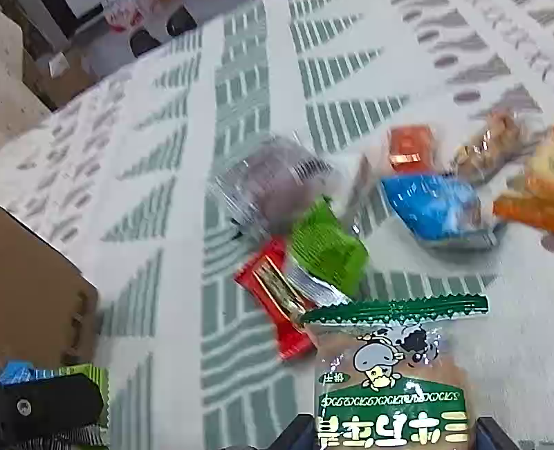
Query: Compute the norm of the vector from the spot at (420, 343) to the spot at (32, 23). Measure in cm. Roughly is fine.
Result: 363 centimeters.
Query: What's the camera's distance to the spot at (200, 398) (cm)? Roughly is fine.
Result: 25 centimeters.
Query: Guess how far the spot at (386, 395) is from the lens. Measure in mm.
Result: 126 millimeters.
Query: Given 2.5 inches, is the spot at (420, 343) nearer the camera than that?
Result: No.
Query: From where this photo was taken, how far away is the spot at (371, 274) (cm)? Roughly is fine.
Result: 25 centimeters.
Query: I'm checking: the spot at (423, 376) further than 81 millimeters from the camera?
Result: Yes.
